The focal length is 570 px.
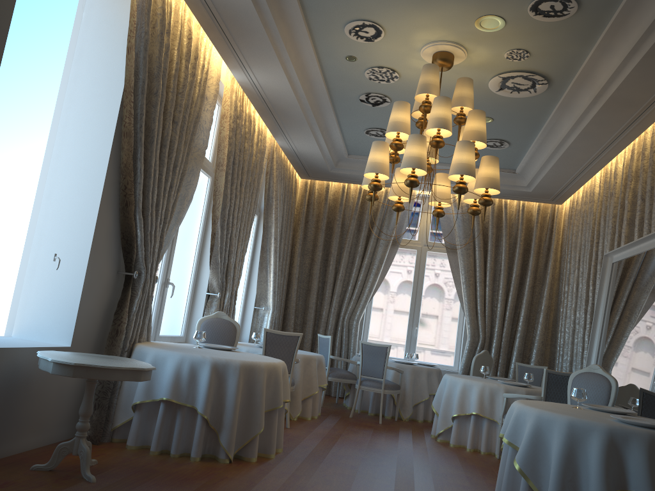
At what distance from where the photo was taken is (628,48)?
209 inches

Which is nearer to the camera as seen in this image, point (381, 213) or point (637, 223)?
point (637, 223)

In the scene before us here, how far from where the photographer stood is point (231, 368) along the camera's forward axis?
15.8ft

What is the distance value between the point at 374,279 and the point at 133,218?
6.20 meters

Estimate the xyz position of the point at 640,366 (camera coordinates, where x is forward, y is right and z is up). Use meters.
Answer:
(5.59, 3.09, -1.20)

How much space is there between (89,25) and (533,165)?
6819 millimetres

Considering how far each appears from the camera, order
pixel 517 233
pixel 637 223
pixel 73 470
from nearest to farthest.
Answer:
pixel 73 470 < pixel 637 223 < pixel 517 233

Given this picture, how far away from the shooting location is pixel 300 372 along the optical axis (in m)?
7.37

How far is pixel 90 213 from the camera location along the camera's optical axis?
4759 mm

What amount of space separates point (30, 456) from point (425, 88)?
15.5ft

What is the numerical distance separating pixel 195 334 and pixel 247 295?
4266 millimetres

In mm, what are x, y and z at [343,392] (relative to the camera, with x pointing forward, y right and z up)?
(10393, 287, -2701)

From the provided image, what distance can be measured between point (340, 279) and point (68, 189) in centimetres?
649

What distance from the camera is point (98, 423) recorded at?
470 cm

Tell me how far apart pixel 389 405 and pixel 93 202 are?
5.62 meters

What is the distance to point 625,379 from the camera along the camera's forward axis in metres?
5.89

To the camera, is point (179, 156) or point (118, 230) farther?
point (179, 156)

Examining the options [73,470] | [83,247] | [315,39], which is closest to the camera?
[73,470]

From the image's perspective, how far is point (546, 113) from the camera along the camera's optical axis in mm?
7307

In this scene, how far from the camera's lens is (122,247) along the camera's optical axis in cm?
516

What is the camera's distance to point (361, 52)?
21.0 feet

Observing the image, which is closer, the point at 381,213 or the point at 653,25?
the point at 653,25

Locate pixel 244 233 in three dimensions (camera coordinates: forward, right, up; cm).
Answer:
(802, -117, 18)
